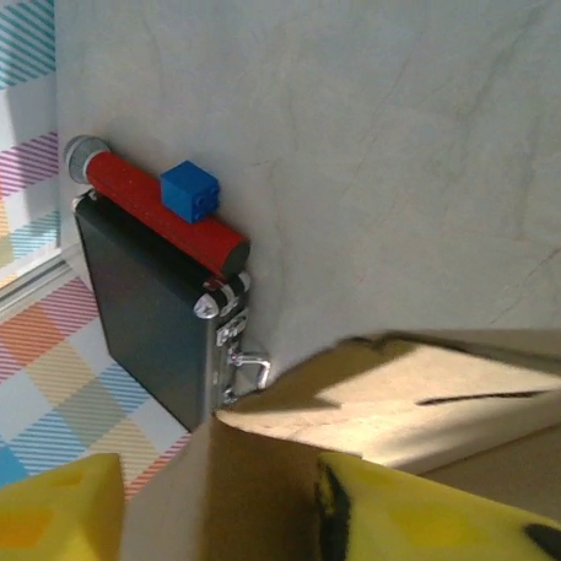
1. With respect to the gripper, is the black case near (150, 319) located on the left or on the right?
left
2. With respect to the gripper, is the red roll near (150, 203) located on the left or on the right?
left
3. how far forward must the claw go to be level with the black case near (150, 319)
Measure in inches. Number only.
15.1
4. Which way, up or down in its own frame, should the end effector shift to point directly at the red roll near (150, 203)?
down
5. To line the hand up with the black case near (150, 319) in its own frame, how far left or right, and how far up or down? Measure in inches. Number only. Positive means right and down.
(-2.7, 7.0)
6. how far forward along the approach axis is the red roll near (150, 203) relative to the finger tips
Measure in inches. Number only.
14.5
